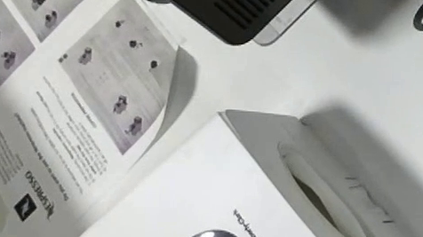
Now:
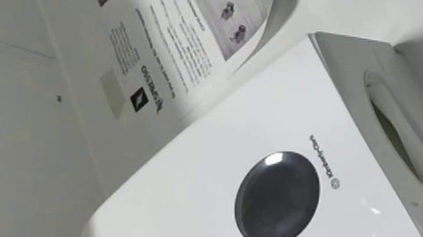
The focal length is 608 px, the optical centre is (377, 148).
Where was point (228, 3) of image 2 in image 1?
[120, 97]
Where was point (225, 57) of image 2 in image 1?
[121, 151]
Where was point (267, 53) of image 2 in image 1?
[170, 141]
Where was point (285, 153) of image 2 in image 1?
[210, 231]
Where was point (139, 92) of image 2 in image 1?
[25, 200]
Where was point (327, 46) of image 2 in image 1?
[238, 122]
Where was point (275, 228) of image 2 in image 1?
out of view
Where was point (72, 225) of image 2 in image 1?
out of view
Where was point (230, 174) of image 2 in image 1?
out of view
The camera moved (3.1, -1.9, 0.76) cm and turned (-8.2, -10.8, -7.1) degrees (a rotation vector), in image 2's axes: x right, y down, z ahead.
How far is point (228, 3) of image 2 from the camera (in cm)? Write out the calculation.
Match in image 1: (120, 97)
Lens distortion: small
With the camera's turn undone = (120, 97) rotated by (8.2, 10.8, 7.1) degrees = (255, -10)
Disparity in x = 255 − 228 = 27 px
Pixels from centre = 255 − 377 = -122 px
Depth = (focal length × move right − pixels from centre × move ahead) ÷ disparity = (608 × 3.1 − (-122) × 0.76) ÷ 27 = (1884.8 − (-92.72)) ÷ 27 = 1977.52 ÷ 27 = 73.2 cm
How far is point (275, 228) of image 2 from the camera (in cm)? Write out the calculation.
Match in image 1: out of view, so can't triangulate
Depth by eye ≈ 47.9 cm
